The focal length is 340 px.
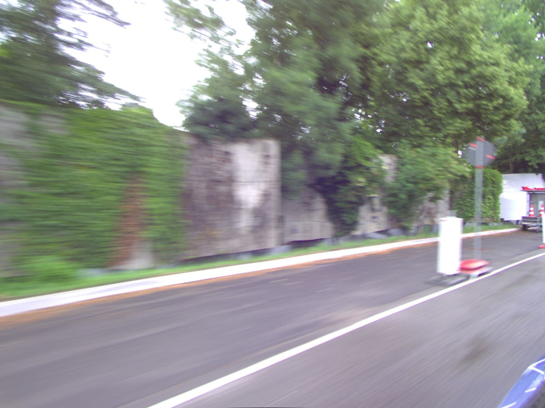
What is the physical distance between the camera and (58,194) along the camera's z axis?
8163 mm

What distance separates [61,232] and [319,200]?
34.6ft

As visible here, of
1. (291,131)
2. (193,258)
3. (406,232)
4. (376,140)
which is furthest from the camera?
(376,140)

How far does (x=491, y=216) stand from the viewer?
24.3m

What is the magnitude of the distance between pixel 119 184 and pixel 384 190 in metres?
11.5

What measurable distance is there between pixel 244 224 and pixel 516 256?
27.9 feet

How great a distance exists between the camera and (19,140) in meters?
7.72

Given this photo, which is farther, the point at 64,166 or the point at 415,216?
the point at 415,216

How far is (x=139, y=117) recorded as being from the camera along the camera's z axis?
8327 mm

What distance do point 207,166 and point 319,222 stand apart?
256 inches

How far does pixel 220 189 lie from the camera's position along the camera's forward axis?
11678 millimetres

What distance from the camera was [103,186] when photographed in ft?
27.4

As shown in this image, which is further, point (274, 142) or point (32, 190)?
point (274, 142)

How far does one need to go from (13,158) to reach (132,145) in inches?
101

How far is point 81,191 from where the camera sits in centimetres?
829

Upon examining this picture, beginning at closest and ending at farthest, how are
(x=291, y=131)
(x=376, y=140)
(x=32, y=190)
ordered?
(x=32, y=190)
(x=291, y=131)
(x=376, y=140)

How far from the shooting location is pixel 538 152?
1063 inches

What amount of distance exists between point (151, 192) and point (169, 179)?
160 cm

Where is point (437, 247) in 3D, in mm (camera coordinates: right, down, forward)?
(5750, 1472, 11888)

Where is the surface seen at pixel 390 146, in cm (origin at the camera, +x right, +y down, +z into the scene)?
(650, -305, 1860)

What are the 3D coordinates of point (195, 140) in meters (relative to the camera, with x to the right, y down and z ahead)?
(-2.53, -2.01, 11.11)

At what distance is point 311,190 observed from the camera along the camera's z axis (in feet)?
51.3

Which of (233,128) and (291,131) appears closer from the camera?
(233,128)
